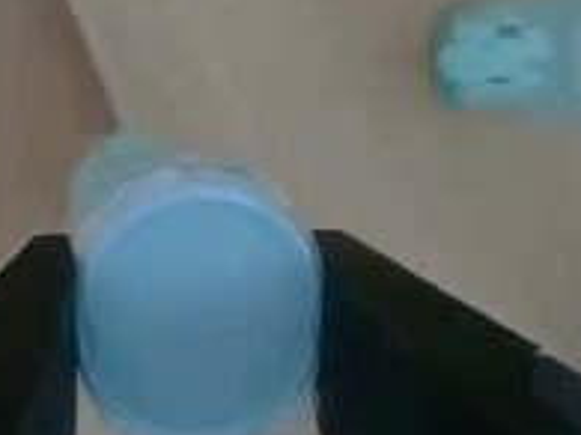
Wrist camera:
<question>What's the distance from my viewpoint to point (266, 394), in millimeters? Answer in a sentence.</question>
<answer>The estimated depth of point (266, 394) from the camera is 103 mm.</answer>
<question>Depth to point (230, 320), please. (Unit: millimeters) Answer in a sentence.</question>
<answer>Point (230, 320) is at a depth of 101 mm.</answer>
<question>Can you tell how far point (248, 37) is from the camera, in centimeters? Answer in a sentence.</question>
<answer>From the lens, point (248, 37) is about 19.2 cm away.</answer>
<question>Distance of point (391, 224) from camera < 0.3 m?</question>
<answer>yep</answer>
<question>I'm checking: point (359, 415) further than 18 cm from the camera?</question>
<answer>nope</answer>
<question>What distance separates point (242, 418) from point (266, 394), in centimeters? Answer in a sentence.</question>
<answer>Point (242, 418) and point (266, 394) are 0.3 cm apart.</answer>
